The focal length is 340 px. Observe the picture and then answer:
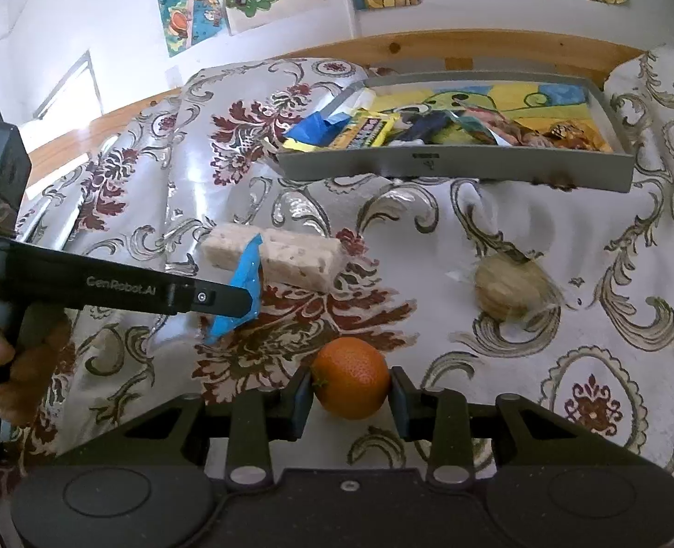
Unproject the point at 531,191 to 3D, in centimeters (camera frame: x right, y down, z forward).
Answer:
(15.3, -6.8, 23.9)

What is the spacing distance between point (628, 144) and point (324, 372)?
30.1 centimetres

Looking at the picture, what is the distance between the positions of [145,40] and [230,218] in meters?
0.881

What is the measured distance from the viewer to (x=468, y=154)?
0.843 ft

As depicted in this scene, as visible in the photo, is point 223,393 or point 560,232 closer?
point 223,393

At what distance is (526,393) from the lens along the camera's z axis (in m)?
0.151

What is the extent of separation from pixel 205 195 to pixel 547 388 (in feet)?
1.242

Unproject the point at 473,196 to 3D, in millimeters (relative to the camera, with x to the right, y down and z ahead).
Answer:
(107, -62, 255)

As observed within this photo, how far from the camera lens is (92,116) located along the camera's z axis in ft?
3.256

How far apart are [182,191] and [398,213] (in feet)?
0.805

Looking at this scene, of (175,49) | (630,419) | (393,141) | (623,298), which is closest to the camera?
(630,419)

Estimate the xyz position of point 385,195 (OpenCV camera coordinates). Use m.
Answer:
(0.039, -0.063, 0.272)

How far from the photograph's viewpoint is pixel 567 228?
219mm

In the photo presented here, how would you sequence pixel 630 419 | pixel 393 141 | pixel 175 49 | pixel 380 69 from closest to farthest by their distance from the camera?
pixel 630 419, pixel 393 141, pixel 380 69, pixel 175 49

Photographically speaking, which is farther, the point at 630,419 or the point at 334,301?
the point at 334,301

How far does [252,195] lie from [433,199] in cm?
18.7

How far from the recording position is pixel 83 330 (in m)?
0.252

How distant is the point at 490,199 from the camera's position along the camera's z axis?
0.830 feet

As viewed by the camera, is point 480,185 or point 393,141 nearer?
point 480,185

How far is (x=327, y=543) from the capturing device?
3.9cm

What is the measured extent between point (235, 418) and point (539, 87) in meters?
0.509

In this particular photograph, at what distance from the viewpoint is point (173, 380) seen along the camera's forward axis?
20.9 centimetres

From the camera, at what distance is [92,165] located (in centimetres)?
37.0
